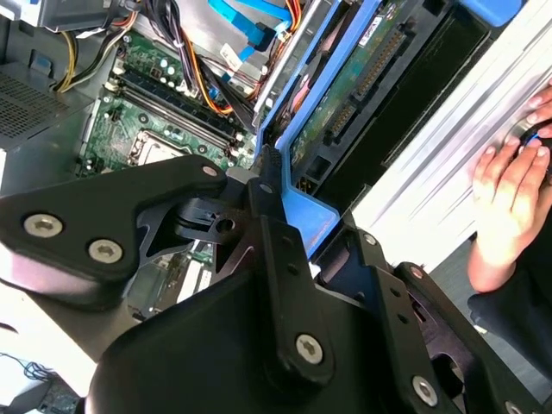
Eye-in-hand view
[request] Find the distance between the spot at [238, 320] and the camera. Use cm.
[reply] About 7.2 centimetres
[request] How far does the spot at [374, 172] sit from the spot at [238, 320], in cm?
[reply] About 8.7 centimetres
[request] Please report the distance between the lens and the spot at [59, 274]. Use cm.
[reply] About 6.2 centimetres
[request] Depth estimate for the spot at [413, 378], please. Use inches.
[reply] About 2.8 inches
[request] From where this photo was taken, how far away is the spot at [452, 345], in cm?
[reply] About 9.9 centimetres
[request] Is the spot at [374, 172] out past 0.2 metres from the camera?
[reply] No
